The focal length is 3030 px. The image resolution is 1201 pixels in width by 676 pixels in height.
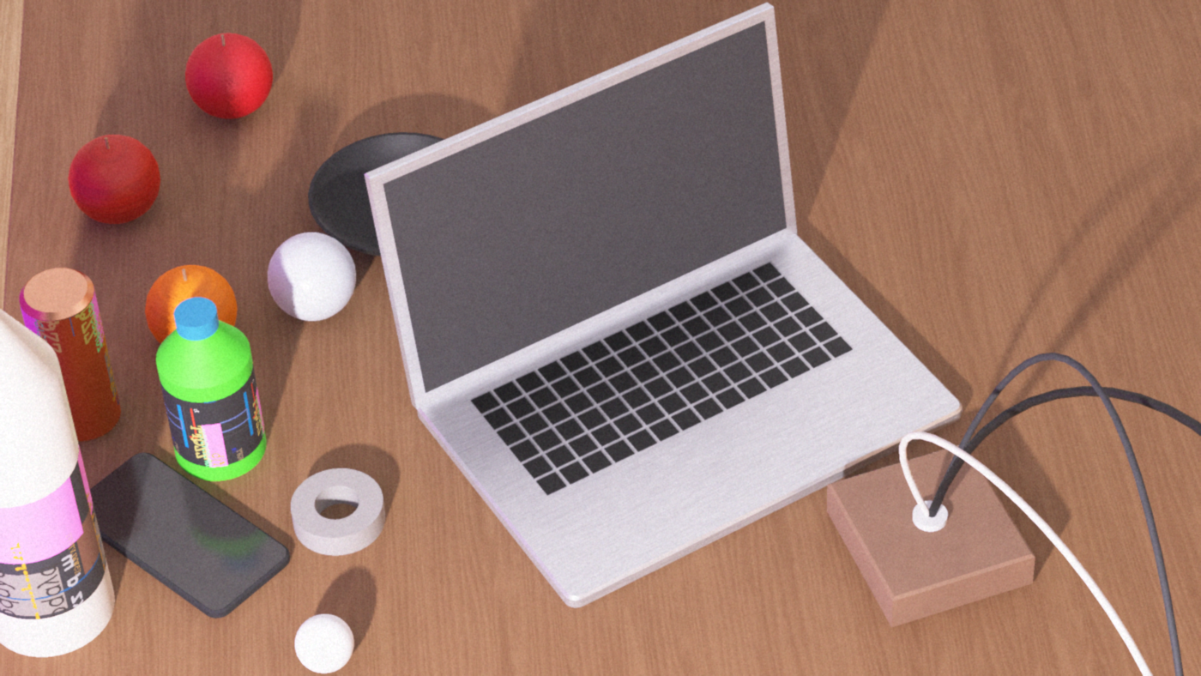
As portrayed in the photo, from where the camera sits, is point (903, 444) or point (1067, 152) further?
point (1067, 152)

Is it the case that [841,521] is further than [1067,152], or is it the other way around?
[1067,152]

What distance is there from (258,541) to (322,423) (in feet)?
0.414

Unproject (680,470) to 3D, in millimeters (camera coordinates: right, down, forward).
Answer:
(57, 95, 2166)

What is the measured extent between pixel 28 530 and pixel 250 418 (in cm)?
22.8

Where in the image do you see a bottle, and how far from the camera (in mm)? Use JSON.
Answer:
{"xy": [210, 394], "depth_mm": 2130}

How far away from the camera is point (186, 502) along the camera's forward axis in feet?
7.116

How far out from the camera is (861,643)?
2.064 metres

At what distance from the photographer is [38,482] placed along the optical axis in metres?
1.969

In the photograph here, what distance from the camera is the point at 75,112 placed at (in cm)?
248.7

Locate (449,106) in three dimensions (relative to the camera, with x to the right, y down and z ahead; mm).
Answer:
(-123, -189, 2473)

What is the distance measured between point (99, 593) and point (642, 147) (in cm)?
50.6

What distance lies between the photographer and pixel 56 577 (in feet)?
6.671

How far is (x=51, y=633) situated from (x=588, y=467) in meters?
0.396

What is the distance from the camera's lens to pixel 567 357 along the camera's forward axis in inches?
88.54

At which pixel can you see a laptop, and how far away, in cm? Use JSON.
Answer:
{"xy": [637, 315], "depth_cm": 227.8}

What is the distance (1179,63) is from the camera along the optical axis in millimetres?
2474

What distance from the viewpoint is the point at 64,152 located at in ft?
8.047

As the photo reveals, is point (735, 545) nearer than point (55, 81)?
Yes
